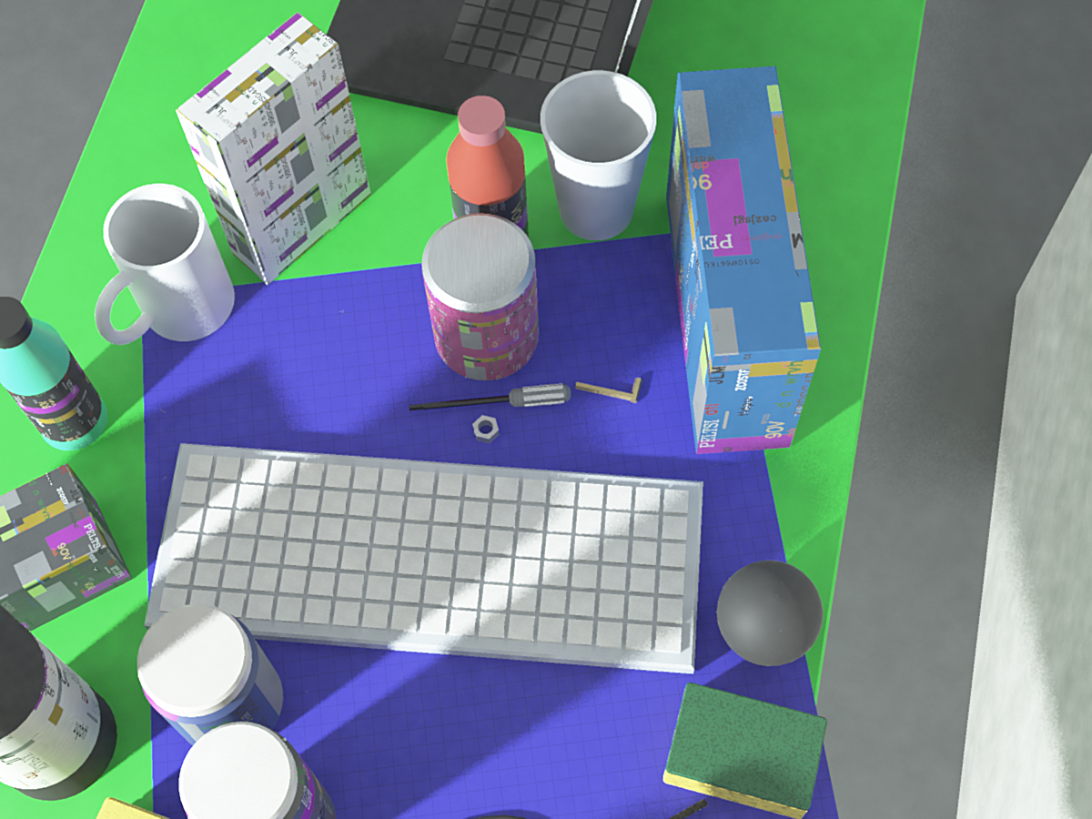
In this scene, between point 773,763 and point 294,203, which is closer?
point 773,763

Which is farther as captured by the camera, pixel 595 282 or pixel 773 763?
pixel 595 282

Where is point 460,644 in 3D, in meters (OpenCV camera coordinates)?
(-0.055, 0.152, 1.008)

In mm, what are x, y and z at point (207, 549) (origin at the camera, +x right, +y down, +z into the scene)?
(-224, 92, 1035)

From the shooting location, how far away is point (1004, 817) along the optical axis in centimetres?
159.9

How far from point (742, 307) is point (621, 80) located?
0.213 m

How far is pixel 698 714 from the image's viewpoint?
3.163 ft

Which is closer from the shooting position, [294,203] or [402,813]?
[402,813]

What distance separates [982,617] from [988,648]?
81mm

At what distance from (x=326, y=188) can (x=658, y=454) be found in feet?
0.990

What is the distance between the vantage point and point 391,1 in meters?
1.229

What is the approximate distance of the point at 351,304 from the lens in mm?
1129

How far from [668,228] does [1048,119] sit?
4.236ft

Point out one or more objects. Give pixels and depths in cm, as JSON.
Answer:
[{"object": "bottle", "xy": [47, 379], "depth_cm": 99.6}, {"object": "keyboard", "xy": [436, 556], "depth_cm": 103.0}]

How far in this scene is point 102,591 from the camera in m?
1.035

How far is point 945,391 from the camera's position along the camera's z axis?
6.777 ft

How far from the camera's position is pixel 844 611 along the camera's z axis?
194.3 cm

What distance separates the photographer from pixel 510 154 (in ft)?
3.367
